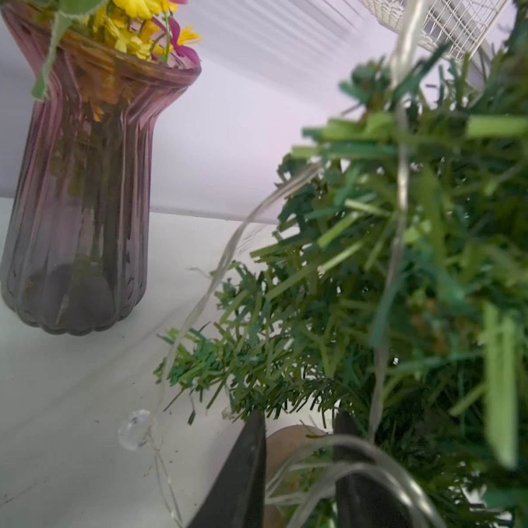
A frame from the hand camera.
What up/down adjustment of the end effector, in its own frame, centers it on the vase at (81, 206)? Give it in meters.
0.030 meters up.
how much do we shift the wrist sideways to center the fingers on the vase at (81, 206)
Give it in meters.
0.145 meters to the left.
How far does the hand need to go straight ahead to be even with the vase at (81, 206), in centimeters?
About 12.4 centimeters.
